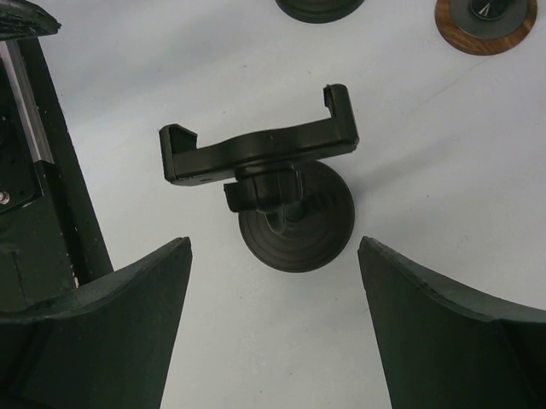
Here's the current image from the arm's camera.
How big is the sideways gap from the hand to the empty clamp at (256, 145), and which way? Reply in plain English.
Answer:
Best guess: 0.6 centimetres to the left.
